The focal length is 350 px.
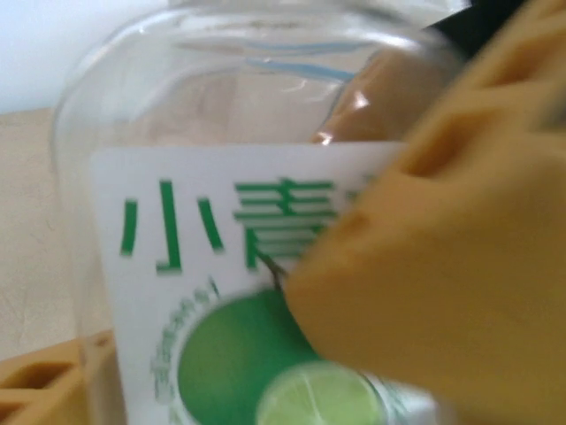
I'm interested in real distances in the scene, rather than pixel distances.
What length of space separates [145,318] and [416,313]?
4.4 centimetres

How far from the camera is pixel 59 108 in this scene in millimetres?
532

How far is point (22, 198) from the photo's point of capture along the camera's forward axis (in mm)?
402

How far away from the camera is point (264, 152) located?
0.057 metres

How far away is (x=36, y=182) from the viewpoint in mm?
423

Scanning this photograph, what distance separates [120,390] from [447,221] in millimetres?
62

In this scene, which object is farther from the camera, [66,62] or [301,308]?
[66,62]

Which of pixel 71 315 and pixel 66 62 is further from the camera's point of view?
pixel 66 62

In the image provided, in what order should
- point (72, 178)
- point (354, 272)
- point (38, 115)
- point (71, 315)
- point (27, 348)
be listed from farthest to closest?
point (38, 115)
point (72, 178)
point (71, 315)
point (27, 348)
point (354, 272)

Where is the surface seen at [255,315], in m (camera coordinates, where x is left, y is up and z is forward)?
(0.004, -0.018, 0.061)

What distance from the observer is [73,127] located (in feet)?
1.592

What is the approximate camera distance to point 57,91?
54.4 cm

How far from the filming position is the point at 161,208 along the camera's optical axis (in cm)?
5.8

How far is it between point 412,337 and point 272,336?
25 millimetres

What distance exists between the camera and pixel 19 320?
0.308 metres

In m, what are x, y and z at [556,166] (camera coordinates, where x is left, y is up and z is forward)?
(-0.025, 0.004, 0.031)

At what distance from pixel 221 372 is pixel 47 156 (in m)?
0.508

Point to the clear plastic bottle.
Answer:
(222, 107)
